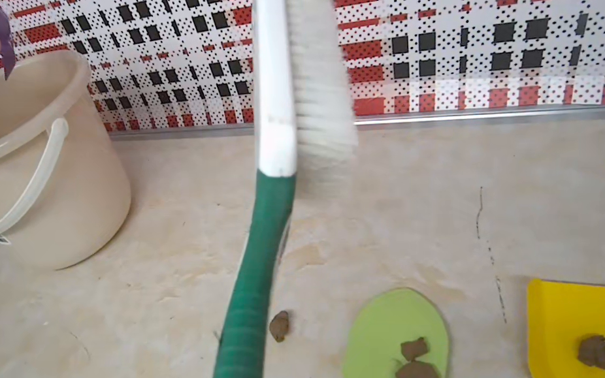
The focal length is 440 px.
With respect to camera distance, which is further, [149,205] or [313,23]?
[149,205]

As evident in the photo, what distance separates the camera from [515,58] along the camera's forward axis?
0.567 m

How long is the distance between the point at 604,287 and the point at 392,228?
16.6 centimetres

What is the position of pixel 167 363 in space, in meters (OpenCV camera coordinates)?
(-0.126, 0.151, 0.385)

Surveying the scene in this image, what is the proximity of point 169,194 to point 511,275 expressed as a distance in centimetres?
39.2

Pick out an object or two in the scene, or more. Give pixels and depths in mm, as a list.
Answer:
- round cream-beige plastic bucket (57, 190): 420 mm
- green-handled white-bristled brush (247, 264): 104 mm

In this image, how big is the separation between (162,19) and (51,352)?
17.10 inches

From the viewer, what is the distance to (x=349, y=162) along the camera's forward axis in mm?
133

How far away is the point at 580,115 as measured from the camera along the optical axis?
53.0cm

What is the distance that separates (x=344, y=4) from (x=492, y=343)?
1.267ft

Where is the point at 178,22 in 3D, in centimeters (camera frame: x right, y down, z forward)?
(-18.0, -21.8, 60.7)

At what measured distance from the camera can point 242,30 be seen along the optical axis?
0.600 metres

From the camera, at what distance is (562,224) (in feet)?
1.412

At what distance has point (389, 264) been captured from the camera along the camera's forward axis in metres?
0.428

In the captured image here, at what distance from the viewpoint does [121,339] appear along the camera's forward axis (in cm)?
41.3

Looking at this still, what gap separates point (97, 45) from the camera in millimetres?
653

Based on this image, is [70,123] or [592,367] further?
[70,123]

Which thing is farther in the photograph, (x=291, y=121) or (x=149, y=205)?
(x=149, y=205)
